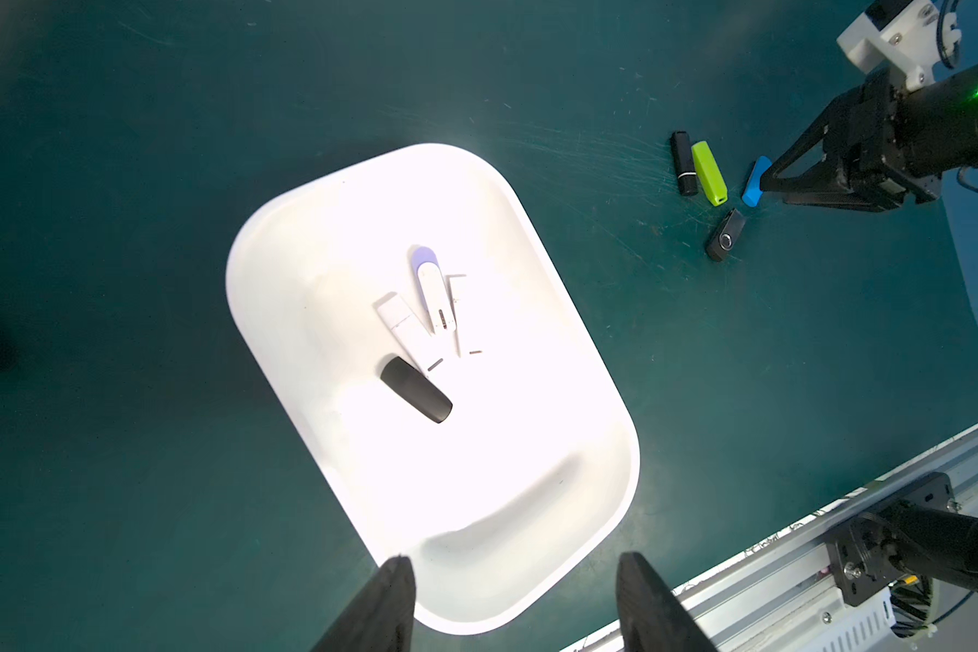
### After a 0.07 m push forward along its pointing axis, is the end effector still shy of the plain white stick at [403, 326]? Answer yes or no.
Yes

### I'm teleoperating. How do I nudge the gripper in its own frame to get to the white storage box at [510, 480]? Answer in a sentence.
The TCP reaches the white storage box at [510, 480] after a tool-frame translation of 0.7 cm to the left, 12.1 cm down and 13.5 cm forward.

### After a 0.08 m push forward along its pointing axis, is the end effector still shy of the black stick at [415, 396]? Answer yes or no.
Yes

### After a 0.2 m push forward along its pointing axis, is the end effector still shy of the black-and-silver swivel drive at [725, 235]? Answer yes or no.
Yes

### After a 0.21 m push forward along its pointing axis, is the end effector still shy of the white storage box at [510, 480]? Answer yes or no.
No

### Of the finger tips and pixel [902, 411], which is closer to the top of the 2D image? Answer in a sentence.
Pixel [902, 411] is closer to the top edge than the finger tips.

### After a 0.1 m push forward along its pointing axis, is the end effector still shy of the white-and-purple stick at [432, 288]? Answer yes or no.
Yes

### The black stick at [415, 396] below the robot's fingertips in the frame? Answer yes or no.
No.

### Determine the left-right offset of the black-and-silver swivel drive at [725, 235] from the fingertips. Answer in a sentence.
Measured sideways from the fingers, the position of the black-and-silver swivel drive at [725, 235] is 19.4 cm to the right.

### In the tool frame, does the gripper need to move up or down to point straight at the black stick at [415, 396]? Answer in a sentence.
To aim directly at the black stick at [415, 396], the end effector must shift, in its own frame, down.

